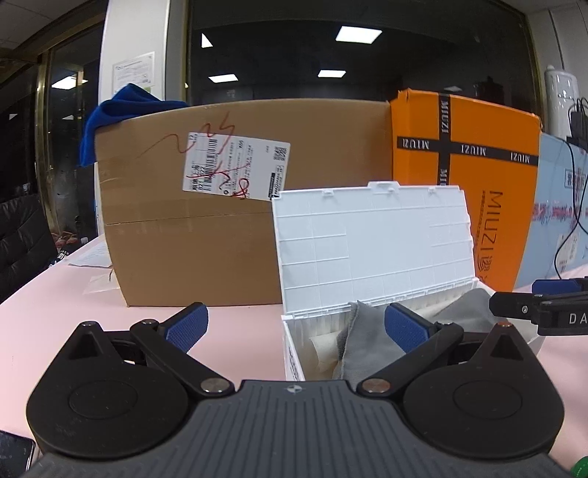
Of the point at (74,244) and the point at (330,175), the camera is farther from the point at (74,244).
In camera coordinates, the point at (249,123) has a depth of thirty-one centimetres.
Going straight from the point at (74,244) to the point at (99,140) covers two hundred seventeen centimetres.
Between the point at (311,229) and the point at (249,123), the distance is seventeen centimetres.
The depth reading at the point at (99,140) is twenty-nine centimetres.
